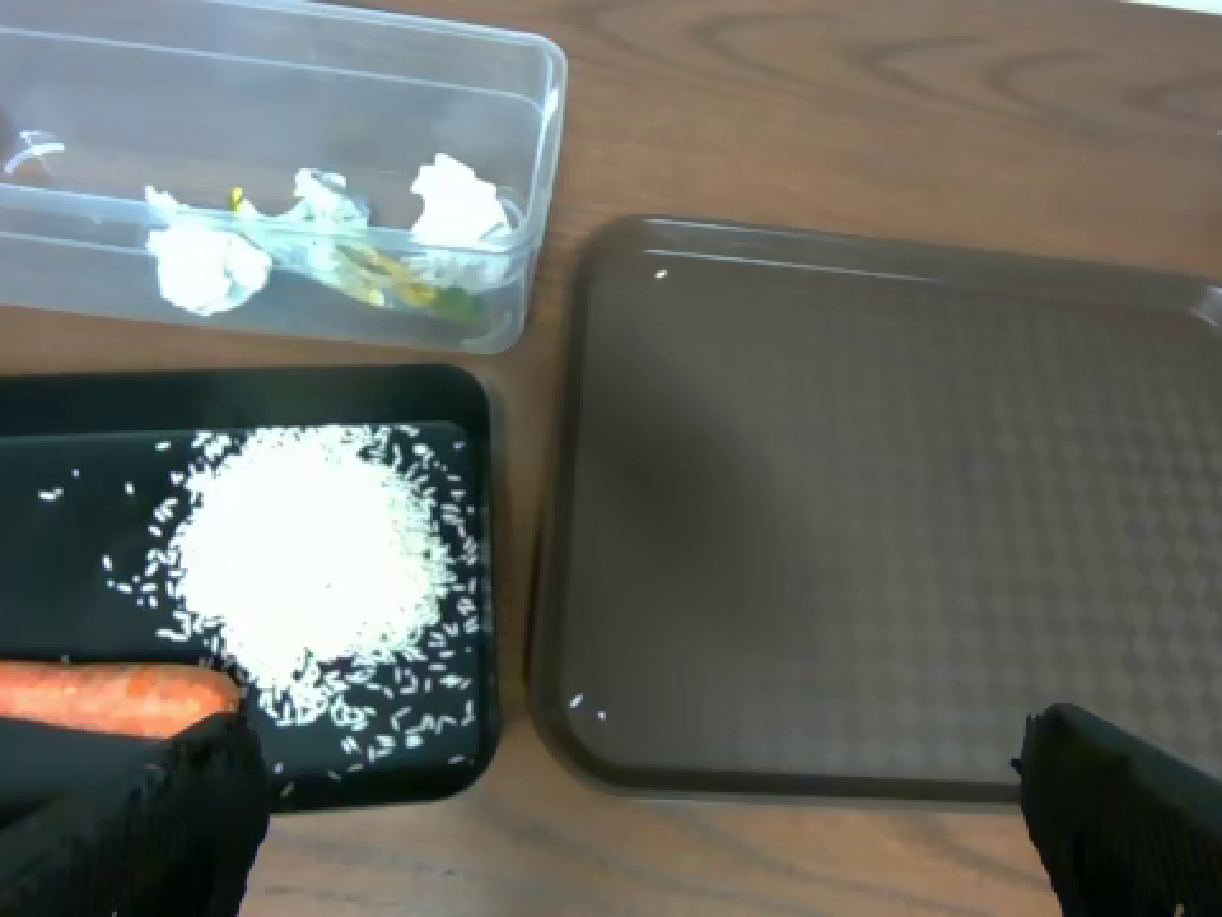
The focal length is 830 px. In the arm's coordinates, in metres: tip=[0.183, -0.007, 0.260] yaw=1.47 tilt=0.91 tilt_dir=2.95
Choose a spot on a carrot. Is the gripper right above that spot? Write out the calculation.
Carrot: at (148, 701)
Where the gripper would land: (551, 828)
Gap right in the image ≈ -0.159 m
Gap up in the image ≈ 0.040 m
Image right, in the arm's axes = (cos(yaw), sin(yaw)) = (cos(1.47), sin(1.47)) = (0.101, 0.995)
Image up, in the arm's axes = (-sin(yaw), cos(yaw)) = (-0.995, 0.101)
Move = gap right × image right + gap up × image up = -0.159 × (0.101, 0.995) + 0.040 × (-0.995, 0.101) = (-0.056, -0.154) m
Goal = tip + move = (0.183, -0.007) + (-0.056, -0.154) = (0.127, -0.161) m
Length of the move = √((-0.056)² + (-0.154)²) = 0.164 m
Lined up (within 0.02 m)? 0.164 ≥ 0.02, so no
